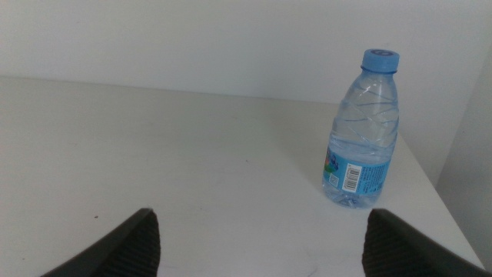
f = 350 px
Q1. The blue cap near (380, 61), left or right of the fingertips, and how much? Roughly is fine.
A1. right 4 inches

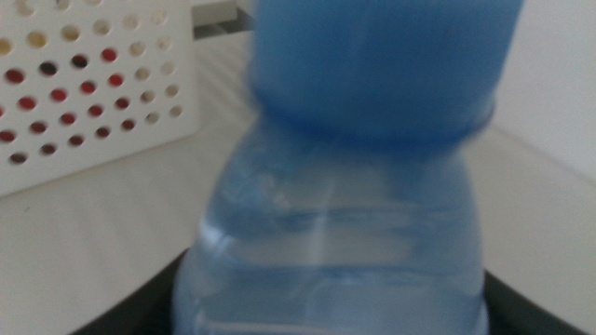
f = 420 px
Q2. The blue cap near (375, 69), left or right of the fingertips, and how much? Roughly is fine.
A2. right 2 inches

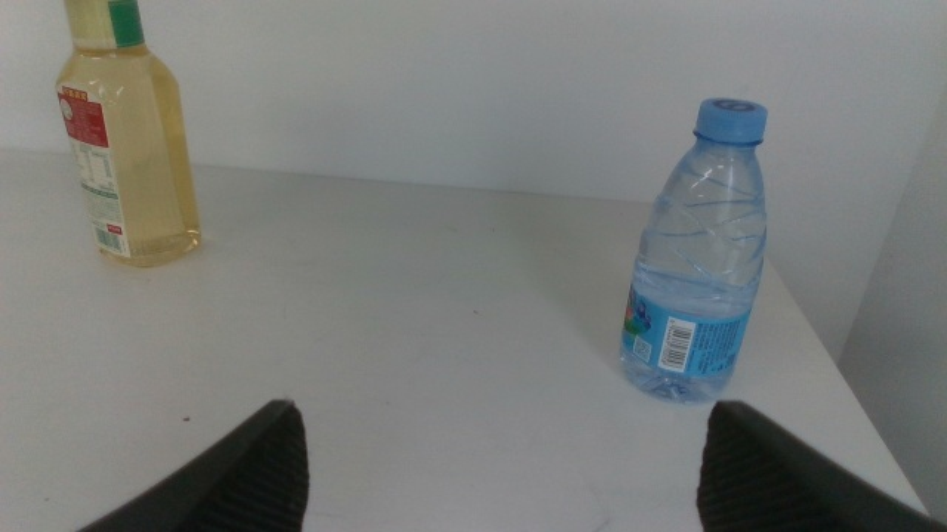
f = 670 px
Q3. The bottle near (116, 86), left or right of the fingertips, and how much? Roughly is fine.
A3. left 9 inches

